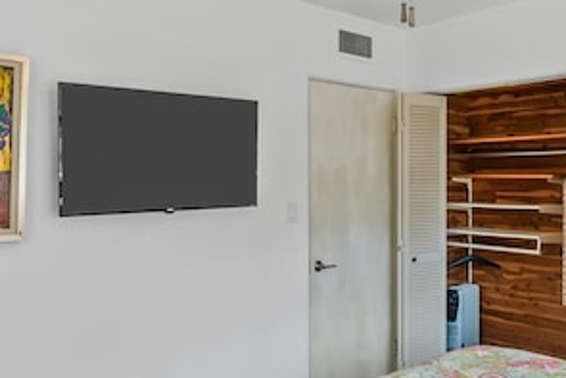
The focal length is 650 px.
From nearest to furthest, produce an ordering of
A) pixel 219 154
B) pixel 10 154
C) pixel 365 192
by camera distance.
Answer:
pixel 10 154 < pixel 219 154 < pixel 365 192

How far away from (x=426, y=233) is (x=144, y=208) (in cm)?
189

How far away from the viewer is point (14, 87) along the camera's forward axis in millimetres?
2760

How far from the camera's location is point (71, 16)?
9.73 ft

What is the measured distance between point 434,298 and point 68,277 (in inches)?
91.3

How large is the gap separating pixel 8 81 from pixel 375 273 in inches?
93.3

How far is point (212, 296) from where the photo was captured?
11.0ft

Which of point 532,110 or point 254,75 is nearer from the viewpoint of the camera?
point 254,75

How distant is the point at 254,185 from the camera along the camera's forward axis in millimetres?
3454

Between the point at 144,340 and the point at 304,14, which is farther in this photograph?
the point at 304,14

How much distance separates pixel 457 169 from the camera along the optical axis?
499 centimetres

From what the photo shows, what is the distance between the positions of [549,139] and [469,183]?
2.41 feet

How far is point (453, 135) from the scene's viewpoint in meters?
4.96

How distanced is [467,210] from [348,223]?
1403 millimetres

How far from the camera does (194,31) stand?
10.9ft

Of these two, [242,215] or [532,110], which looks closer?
[242,215]

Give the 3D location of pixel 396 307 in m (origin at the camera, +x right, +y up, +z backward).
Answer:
(0.75, -0.79, -4.15)

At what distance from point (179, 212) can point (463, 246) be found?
8.22ft

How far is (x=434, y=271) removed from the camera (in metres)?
4.16

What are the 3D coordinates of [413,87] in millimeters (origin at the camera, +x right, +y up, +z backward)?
(880, 673, -4271)

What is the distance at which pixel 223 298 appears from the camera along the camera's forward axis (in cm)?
340

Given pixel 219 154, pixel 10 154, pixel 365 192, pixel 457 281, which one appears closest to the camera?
pixel 10 154

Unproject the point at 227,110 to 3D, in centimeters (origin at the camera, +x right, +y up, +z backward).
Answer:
(-26, 39, -334)
